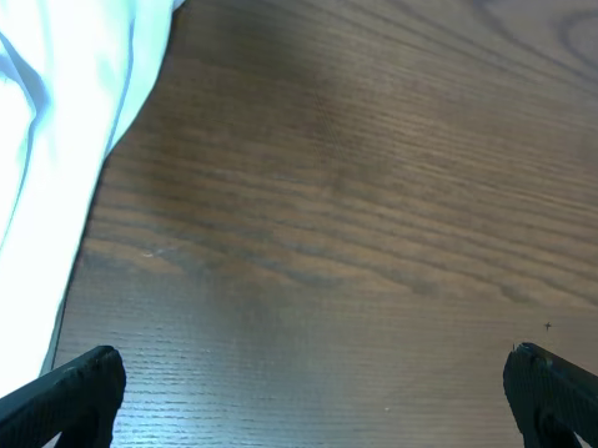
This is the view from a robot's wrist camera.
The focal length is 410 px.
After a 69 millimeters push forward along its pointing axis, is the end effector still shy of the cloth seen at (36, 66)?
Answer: Yes
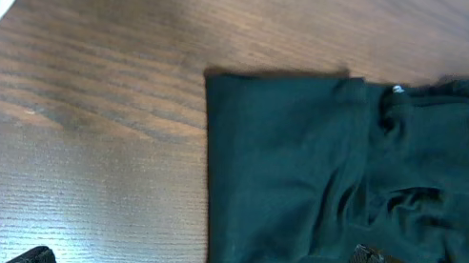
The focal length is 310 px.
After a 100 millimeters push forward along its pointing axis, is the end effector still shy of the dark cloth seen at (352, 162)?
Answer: Yes
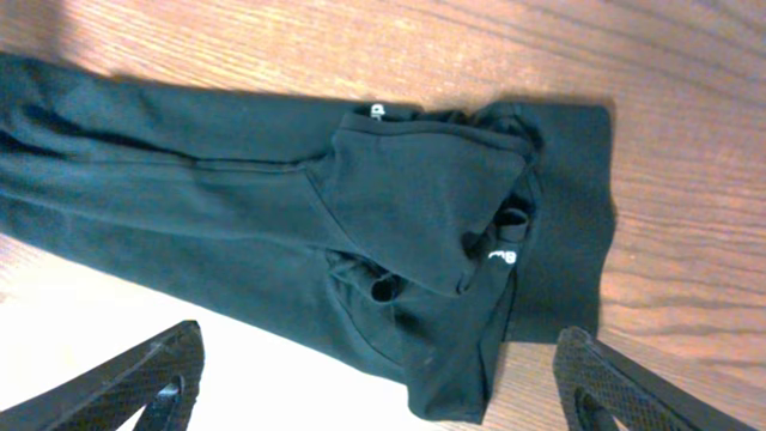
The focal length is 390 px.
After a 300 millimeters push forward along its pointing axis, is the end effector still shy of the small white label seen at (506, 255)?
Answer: No
